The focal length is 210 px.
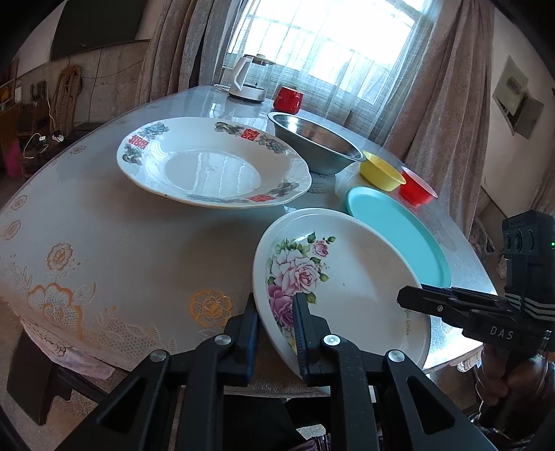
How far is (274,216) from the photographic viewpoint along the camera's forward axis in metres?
0.204

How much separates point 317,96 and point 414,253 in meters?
1.075

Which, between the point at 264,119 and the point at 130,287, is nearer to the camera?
the point at 130,287

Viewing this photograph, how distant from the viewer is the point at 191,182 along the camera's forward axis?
18.4 centimetres

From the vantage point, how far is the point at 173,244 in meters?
0.144

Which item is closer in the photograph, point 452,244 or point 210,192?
point 210,192

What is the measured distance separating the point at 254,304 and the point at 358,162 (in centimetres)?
47.3

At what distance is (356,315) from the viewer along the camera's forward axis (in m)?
0.147

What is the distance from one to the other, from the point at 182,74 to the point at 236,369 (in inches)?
46.08

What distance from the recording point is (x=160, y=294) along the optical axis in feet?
0.380

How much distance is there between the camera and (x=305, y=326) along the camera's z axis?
88mm

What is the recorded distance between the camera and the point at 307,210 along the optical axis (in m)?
0.166

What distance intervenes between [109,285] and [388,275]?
0.217m

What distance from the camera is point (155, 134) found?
0.189 m

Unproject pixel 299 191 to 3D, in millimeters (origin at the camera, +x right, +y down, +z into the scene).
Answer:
(20, -43, 179)

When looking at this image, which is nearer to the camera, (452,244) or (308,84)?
(452,244)

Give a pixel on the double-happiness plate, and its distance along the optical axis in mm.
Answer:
[212,163], 219 mm

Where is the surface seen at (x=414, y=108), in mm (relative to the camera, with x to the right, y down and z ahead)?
(755, -724, 802)

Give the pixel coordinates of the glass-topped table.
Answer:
(114, 250)
